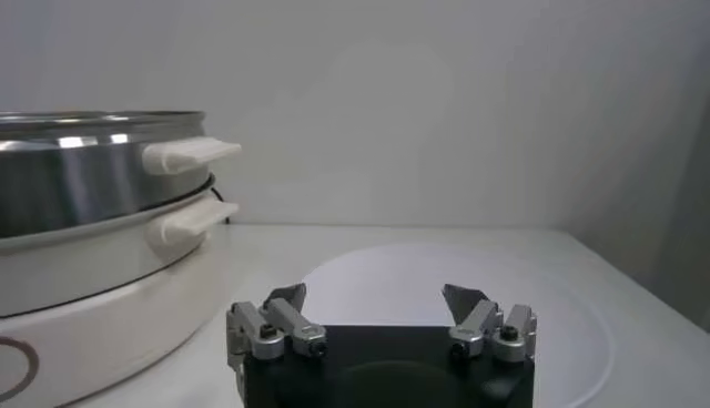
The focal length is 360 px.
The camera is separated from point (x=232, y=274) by 20 inches.
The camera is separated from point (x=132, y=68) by 25 inches.
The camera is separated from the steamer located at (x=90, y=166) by 10 inches.
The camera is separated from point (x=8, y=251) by 9 inches.
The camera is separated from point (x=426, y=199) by 26 inches.
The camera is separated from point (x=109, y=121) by 10 inches.
